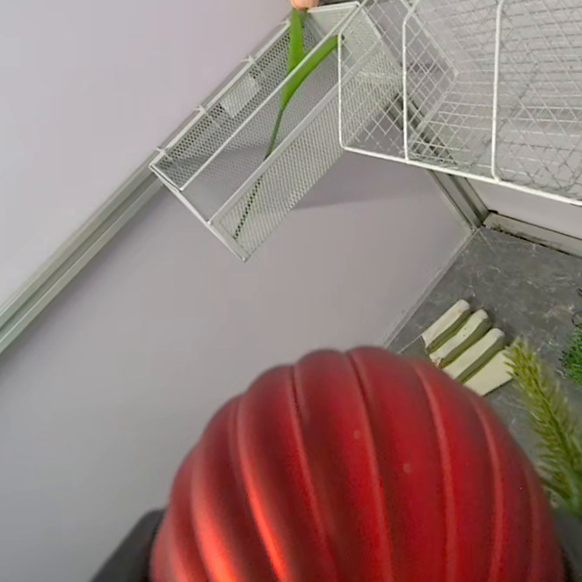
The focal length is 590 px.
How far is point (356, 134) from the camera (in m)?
0.583
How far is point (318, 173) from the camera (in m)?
0.629
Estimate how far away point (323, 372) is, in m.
0.078
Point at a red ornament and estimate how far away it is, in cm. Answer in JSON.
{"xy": [357, 571], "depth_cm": 6.4}
